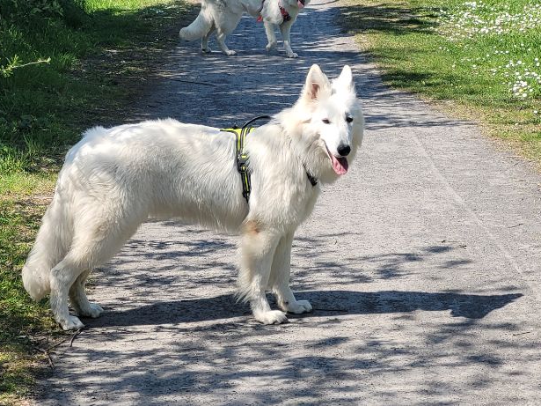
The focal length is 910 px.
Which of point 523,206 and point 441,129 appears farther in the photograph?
point 441,129

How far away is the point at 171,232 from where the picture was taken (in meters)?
7.50

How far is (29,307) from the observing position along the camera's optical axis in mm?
5819

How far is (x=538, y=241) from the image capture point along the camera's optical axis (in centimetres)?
705

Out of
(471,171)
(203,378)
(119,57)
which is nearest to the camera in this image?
(203,378)

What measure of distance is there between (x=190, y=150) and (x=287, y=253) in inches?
35.5

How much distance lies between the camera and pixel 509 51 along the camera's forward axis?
14.2 m

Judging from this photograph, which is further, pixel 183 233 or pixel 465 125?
pixel 465 125

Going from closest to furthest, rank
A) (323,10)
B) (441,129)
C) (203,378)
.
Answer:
(203,378)
(441,129)
(323,10)

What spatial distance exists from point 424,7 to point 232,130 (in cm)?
1517

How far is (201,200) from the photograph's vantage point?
18.6ft

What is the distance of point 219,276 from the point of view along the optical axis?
6557mm

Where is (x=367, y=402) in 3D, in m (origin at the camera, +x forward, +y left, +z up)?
(4.59, -0.49, -1.01)

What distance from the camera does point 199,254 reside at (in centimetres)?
701

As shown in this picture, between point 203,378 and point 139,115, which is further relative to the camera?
point 139,115

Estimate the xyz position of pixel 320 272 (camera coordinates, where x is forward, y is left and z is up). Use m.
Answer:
(6.62, -0.36, -0.51)

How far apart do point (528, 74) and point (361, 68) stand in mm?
2853

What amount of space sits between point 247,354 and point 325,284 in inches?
51.1

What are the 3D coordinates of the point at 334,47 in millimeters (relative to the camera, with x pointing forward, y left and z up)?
(16332, -1153, 2795)

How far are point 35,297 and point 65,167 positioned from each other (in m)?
0.80

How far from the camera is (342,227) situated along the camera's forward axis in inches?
297

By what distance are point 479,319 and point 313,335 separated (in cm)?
106

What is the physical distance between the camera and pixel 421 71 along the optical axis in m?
13.9
